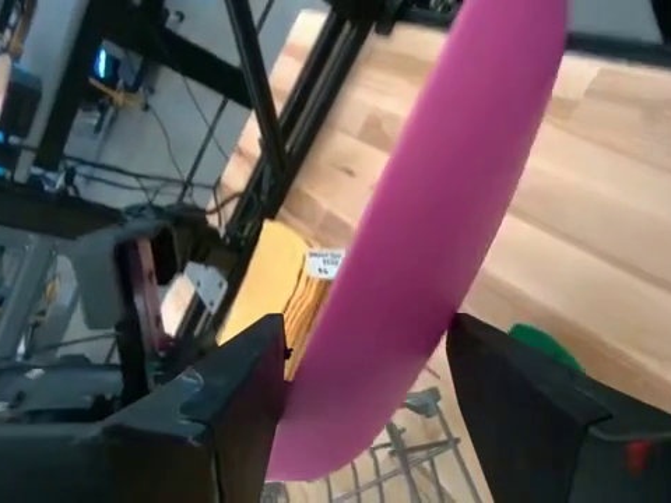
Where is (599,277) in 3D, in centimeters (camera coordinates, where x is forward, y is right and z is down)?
(32.6, 19.0, 1.9)

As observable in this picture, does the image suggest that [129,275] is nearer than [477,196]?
No

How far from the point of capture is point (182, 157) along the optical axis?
278.9cm

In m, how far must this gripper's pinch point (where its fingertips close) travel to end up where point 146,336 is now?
0.115

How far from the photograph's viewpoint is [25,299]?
2102mm

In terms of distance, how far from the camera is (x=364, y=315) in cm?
8.8

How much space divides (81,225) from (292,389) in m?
0.443

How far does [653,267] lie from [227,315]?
19.36 inches

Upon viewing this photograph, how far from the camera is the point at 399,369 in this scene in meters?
0.099

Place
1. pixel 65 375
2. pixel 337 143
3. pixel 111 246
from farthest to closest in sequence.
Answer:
pixel 337 143, pixel 65 375, pixel 111 246

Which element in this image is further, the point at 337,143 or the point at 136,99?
the point at 136,99

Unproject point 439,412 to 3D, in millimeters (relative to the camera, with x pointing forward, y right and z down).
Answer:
(389, 90, 139)

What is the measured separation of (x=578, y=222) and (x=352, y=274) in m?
0.318

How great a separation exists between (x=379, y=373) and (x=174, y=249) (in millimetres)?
152

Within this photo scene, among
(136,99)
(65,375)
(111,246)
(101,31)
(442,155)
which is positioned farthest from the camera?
(136,99)

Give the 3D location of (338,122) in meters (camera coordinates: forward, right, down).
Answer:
(0.568, 0.004, -0.162)

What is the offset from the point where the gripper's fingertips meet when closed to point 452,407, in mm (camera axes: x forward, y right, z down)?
(275, 90, 113)

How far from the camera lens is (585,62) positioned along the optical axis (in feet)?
1.207

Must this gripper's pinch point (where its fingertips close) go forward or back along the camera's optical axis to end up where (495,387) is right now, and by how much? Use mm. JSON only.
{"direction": "back", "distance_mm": 25}

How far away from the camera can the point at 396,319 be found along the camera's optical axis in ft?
0.298

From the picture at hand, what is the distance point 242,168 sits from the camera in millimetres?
694

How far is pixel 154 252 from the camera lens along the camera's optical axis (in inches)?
8.20

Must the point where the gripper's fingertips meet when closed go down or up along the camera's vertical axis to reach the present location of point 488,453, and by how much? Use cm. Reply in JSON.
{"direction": "down", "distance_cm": 1.9}

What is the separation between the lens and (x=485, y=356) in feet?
0.286

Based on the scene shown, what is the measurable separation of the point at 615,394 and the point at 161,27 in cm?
107.4

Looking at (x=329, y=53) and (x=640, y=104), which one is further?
(x=329, y=53)

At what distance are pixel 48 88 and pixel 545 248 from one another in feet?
3.141
